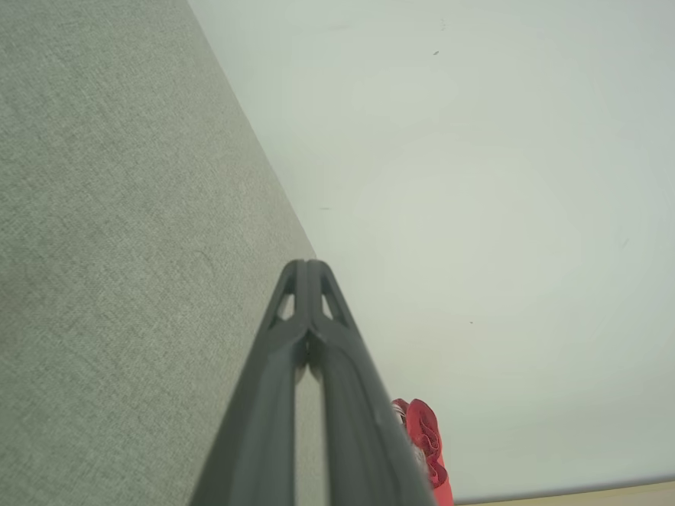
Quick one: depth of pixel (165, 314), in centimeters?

Around 18.7 centimeters.

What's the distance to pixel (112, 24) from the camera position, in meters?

0.203 meters from the camera.

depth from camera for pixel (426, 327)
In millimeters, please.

Somewhere near 861 millimeters.

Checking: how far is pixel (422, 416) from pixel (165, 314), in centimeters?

Just about 57.9 centimeters.

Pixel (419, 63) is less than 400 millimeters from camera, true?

no

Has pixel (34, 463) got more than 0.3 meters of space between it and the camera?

no

